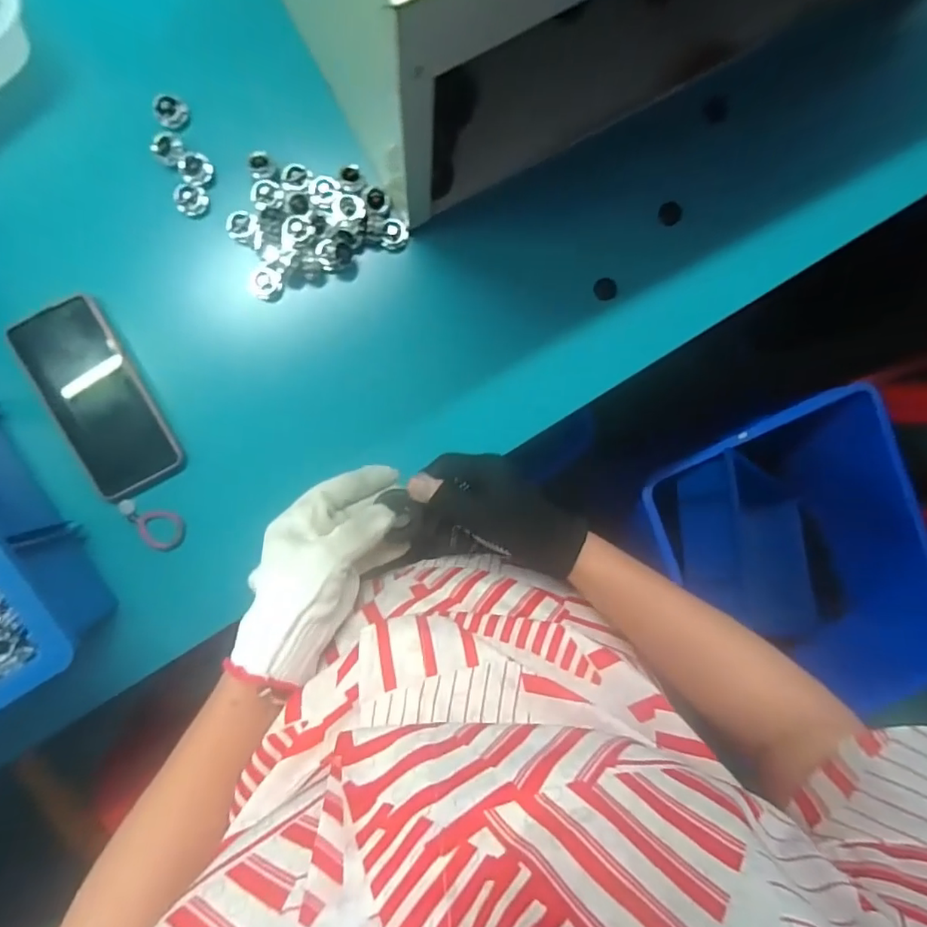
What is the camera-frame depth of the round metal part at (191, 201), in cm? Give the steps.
Opposite edges: (173, 201), (210, 201)
Actual span parallel to the image plane ≈ 3.2 cm
Span in pixels = 210 − 173 = 37 px
Focal length ≈ 540 px
Depth = focal length × actual span ÷ span in pixels = 540 × 3.2 ÷ 37 = 46.7 cm
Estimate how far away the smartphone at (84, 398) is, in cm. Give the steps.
Opposite edges: (45, 309), (151, 487)
Actual span parallel to the image plane ≈ 18.0 cm
Span in pixels = √((151 − 45)² + (487 − 309)²) = 207 px
Depth = focal length × actual span ÷ span in pixels = 540 × 18.0 ÷ 207 = 47.0 cm
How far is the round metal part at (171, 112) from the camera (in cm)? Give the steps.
Opposite edges: (153, 112), (190, 112)
Actual span parallel to the image plane ≈ 3.2 cm
Span in pixels = 190 − 153 = 37 px
Depth = focal length × actual span ÷ span in pixels = 540 × 3.2 ÷ 37 = 46.7 cm
